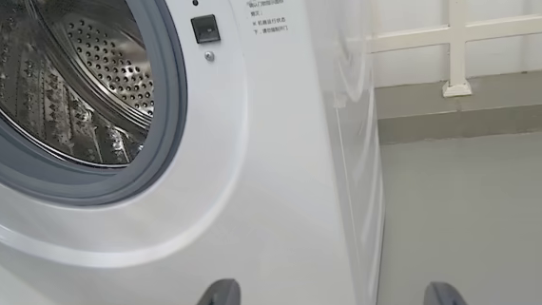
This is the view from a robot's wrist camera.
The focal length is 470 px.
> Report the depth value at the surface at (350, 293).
It's roughly 48.2 centimeters from the lens.
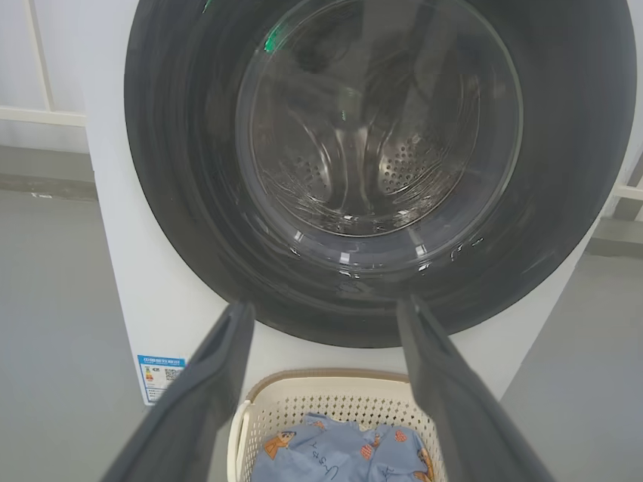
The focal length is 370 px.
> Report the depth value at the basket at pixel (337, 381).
It's roughly 53.7 centimeters from the lens.
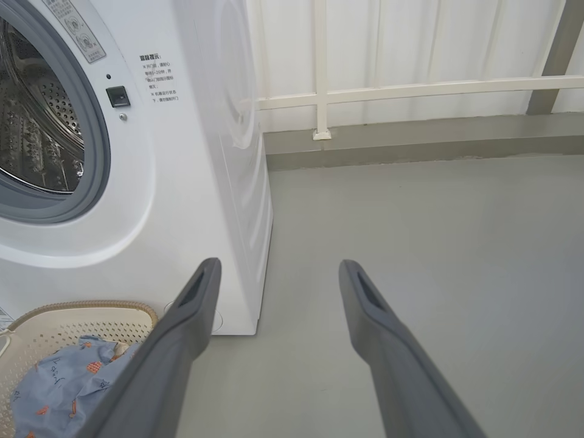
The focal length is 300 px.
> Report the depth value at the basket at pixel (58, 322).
It's roughly 50.0 centimeters from the lens.
